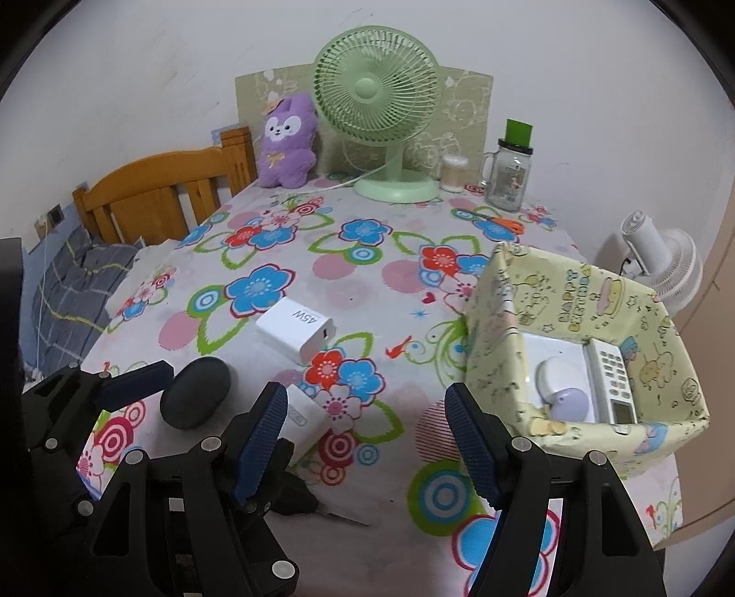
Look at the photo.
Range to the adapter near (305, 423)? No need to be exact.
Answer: Maybe 0.18 m.
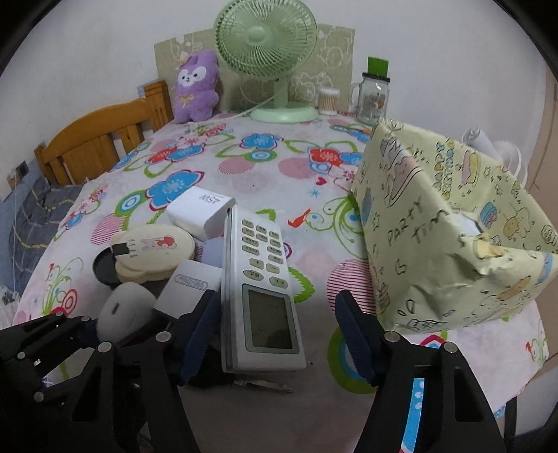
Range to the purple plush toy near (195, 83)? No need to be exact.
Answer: Maybe 0.42 m.
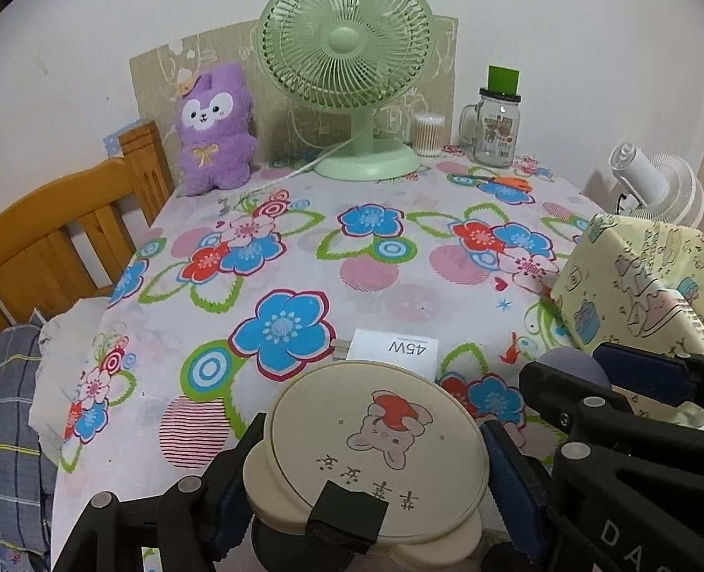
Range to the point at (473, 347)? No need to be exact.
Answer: Maybe 0.23 m.
